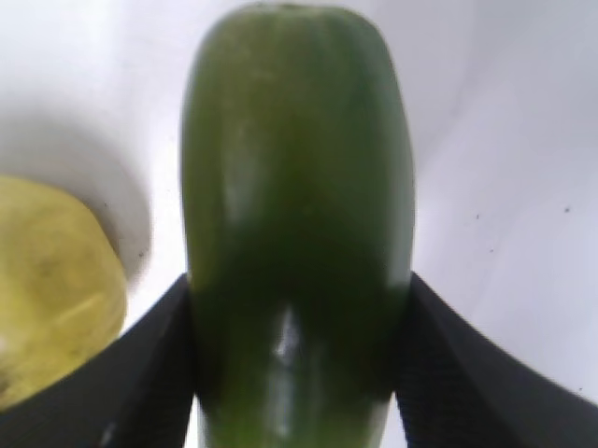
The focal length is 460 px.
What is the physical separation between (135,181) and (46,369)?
2.30 inches

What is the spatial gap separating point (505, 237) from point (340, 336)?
0.268 feet

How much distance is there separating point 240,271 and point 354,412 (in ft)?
0.136

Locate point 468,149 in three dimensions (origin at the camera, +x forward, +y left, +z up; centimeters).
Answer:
(13.4, -4.9, 1.7)

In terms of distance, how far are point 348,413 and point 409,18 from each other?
0.095m

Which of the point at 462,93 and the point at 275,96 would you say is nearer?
the point at 275,96

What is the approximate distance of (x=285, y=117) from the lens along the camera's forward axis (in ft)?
0.260

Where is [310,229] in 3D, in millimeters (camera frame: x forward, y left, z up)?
(84, -2, -4)

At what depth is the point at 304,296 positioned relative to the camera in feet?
0.288

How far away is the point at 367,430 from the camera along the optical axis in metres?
0.104

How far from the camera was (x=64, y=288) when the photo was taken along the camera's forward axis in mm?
120

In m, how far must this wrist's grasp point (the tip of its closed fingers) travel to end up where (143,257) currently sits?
0.068

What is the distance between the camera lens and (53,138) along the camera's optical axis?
0.140 m

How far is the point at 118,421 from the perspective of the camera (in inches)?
2.39

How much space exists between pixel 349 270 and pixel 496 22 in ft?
0.250

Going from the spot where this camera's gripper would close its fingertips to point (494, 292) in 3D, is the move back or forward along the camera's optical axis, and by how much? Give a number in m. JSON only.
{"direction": "forward", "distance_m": 0.038}

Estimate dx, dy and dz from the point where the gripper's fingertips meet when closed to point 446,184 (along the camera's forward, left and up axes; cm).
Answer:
(1.9, -4.5, 3.2)

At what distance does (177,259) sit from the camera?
0.526ft

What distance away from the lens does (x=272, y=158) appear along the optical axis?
0.080 meters

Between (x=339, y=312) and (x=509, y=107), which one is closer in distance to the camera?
(x=339, y=312)

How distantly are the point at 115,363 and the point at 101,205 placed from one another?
8.6 centimetres

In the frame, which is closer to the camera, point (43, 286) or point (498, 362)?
point (498, 362)

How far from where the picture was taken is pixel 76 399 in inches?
2.63

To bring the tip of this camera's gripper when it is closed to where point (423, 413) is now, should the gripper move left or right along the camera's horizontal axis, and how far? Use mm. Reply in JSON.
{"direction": "right", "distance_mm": 25}

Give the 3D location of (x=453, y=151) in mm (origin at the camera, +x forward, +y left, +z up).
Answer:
(135, -45, 16)
